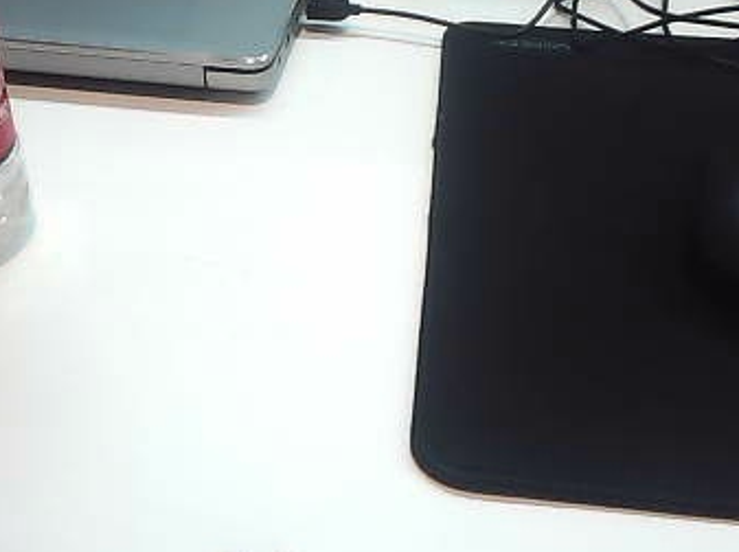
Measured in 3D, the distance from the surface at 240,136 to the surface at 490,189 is 10.4 centimetres.
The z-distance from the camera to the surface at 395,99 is 42.6 centimetres.
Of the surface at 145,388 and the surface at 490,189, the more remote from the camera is the surface at 490,189.
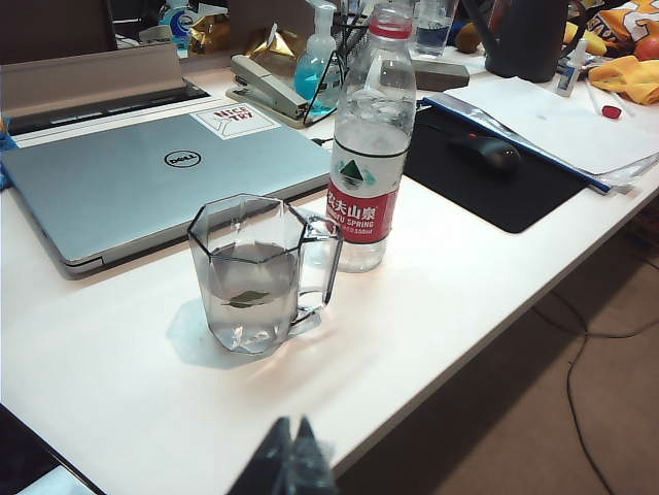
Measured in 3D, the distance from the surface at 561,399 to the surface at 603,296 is 51.4 centimetres.
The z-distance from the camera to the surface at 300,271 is 33.0 centimetres.
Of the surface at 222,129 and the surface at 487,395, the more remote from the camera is the surface at 487,395.
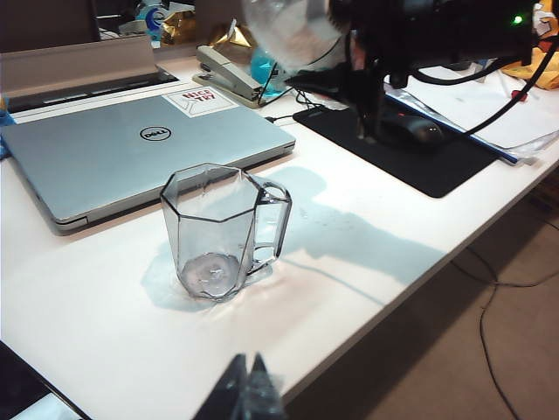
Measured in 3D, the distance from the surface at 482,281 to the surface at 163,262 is 134.8 centimetres.
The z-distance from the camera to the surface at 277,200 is 33.0 centimetres.
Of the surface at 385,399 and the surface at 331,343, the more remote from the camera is the surface at 385,399.
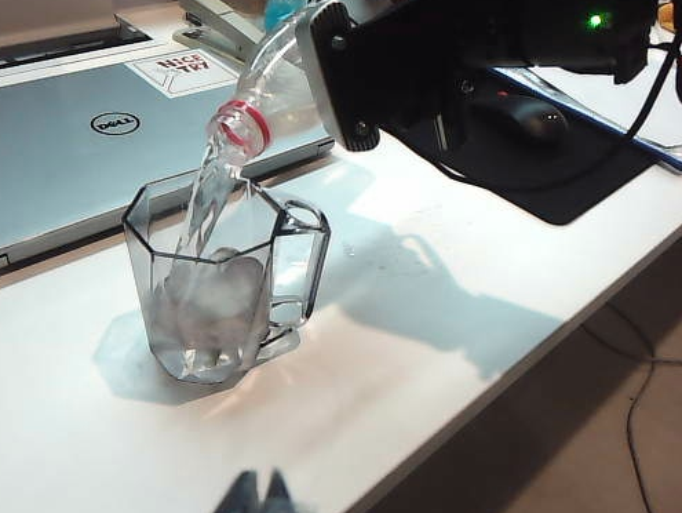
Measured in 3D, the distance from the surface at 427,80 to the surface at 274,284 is 14.4 centimetres.
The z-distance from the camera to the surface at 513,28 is 31.9 centimetres.
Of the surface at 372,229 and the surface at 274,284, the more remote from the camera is the surface at 372,229.
